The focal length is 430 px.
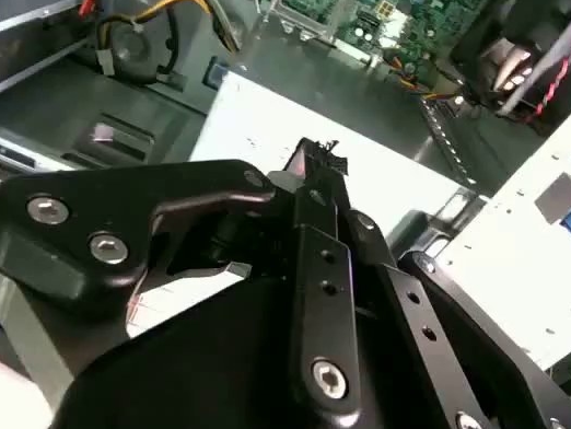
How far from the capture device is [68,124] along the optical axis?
0.257 m

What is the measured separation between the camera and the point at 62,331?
67mm

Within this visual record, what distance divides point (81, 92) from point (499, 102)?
0.265 meters

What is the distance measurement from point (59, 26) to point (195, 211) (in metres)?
0.239

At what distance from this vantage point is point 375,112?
24.6cm

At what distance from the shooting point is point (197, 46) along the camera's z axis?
32.9 cm

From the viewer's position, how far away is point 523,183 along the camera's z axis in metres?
0.199

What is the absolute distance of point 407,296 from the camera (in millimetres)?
93

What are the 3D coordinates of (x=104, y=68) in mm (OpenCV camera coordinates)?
(-141, -114, 330)

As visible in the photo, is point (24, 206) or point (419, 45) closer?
point (24, 206)

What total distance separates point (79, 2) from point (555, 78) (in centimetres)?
28.1

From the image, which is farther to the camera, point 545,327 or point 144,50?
point 545,327

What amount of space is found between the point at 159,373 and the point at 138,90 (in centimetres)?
32.3

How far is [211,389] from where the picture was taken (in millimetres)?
64

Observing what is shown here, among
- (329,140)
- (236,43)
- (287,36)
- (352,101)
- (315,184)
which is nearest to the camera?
(315,184)

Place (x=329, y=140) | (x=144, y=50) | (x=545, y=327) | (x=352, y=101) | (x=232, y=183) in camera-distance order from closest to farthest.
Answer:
(x=232, y=183)
(x=329, y=140)
(x=352, y=101)
(x=144, y=50)
(x=545, y=327)

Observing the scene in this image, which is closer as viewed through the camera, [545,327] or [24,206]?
[24,206]

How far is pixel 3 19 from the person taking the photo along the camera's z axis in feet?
0.682

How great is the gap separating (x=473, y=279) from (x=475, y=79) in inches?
11.25

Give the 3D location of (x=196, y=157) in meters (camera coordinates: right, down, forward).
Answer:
(-0.045, -0.029, 0.218)

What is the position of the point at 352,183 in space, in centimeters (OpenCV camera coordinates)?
(3.5, -1.6, 22.2)

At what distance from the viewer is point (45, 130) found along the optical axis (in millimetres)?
239

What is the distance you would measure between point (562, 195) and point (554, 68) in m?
0.225
